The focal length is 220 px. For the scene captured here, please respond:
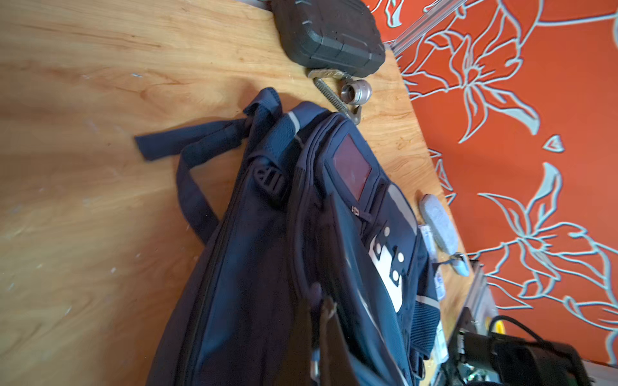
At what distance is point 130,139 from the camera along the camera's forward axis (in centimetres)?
21.6

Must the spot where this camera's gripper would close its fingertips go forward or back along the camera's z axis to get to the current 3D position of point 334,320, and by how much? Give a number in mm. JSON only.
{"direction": "back", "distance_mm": 19}

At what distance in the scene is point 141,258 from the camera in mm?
201

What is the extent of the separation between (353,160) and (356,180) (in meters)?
0.029

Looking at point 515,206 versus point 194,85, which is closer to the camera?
point 194,85

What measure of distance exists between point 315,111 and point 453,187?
0.637m

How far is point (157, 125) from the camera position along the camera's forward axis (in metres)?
0.234

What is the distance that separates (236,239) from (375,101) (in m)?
0.487

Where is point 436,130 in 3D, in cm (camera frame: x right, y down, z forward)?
(41.1, -17.2, 72.7)

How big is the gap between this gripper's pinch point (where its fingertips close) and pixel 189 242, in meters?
0.187

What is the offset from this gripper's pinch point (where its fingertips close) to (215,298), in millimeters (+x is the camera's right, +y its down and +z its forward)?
(-72, 26, 65)

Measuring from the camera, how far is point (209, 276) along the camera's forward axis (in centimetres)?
16.4

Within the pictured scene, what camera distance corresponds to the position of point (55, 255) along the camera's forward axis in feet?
0.558

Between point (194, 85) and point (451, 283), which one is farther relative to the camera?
point (451, 283)

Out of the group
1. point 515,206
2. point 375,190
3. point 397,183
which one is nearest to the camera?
point 375,190

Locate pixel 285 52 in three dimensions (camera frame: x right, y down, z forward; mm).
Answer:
(-49, -220, 383)

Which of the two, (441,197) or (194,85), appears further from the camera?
(441,197)

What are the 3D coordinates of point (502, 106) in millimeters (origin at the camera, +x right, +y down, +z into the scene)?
(519, -203, 597)

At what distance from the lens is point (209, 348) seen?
5.79 inches

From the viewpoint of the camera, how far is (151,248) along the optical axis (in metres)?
0.207

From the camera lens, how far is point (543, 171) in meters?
0.570

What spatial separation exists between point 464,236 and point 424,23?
0.655m

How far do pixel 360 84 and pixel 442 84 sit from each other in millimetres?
414

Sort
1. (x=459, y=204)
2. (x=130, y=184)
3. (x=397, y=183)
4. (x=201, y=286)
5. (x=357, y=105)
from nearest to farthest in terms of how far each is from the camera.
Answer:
1. (x=201, y=286)
2. (x=130, y=184)
3. (x=357, y=105)
4. (x=397, y=183)
5. (x=459, y=204)

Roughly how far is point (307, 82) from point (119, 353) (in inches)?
16.07

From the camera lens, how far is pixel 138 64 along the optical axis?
0.776 feet

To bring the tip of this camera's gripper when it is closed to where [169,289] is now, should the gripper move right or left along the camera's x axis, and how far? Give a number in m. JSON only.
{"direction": "left", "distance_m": 0.138}
